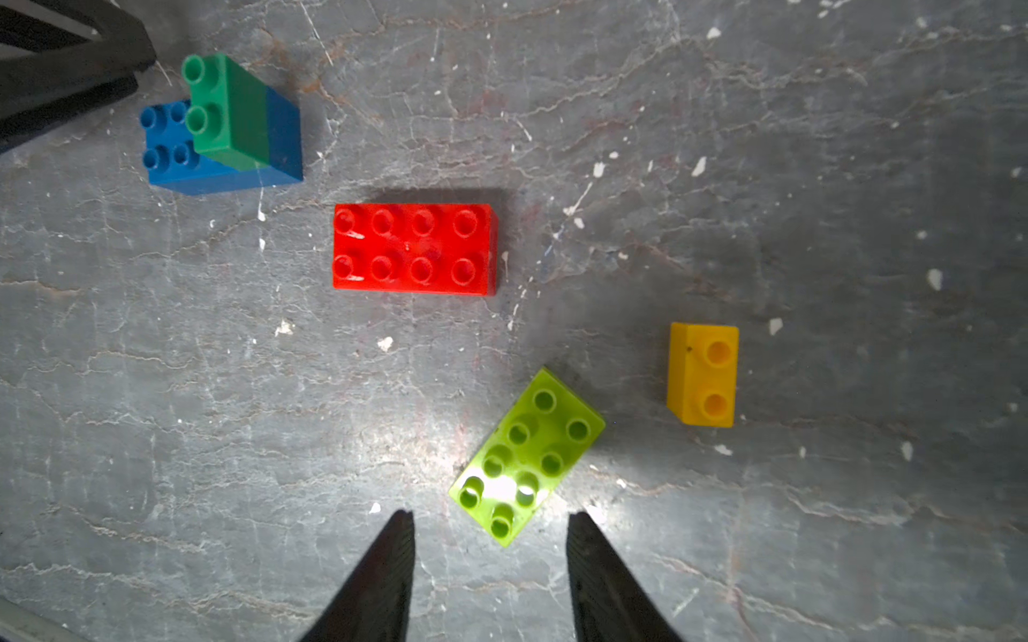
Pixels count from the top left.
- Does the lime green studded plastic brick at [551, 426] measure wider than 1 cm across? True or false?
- True.
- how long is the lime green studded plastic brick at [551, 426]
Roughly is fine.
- Along its longest axis, the lime green studded plastic brick at [551, 426] measures 6 cm.
